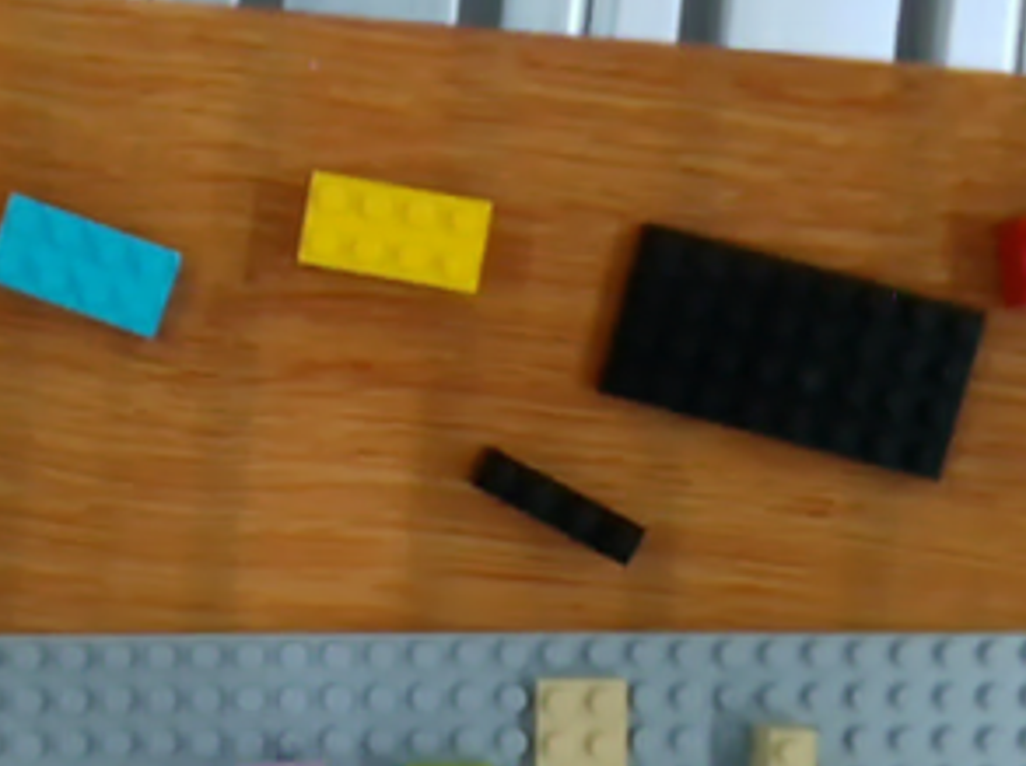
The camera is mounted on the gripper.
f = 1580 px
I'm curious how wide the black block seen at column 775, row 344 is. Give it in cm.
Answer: about 3.1cm
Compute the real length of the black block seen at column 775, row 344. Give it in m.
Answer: about 0.063m
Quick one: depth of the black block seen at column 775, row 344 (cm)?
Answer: about 28.4cm
